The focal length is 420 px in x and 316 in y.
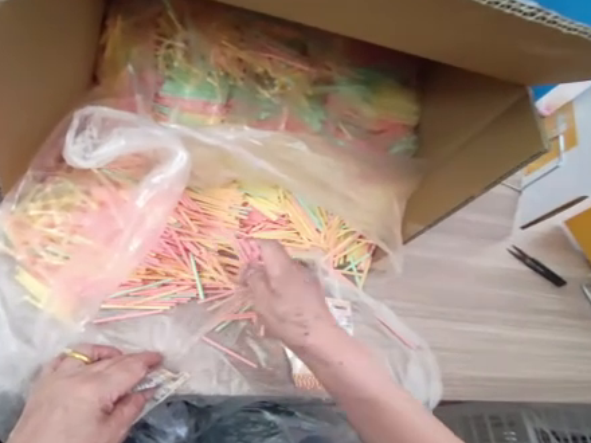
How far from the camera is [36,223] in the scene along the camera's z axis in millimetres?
344

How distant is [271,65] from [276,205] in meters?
0.195

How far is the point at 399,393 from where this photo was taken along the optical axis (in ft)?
1.014

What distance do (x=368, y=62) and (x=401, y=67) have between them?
0.050 meters

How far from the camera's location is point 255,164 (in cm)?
35.2

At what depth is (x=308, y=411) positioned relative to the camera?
0.433 m

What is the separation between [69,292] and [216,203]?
0.590ft

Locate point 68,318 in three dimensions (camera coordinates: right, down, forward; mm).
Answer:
(-182, 103, 310)

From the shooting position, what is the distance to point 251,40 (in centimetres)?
44.6

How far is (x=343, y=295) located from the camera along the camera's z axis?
47.6cm

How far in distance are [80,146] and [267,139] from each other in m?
0.141

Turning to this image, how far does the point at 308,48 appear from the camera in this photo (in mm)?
488

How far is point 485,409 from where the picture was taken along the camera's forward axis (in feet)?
3.251

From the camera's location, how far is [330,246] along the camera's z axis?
1.641ft

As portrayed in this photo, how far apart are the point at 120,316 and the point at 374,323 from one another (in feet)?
0.886

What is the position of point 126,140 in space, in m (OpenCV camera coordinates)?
(-0.124, -0.078, 0.300)

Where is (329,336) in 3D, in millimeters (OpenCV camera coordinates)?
(25, 118, 318)
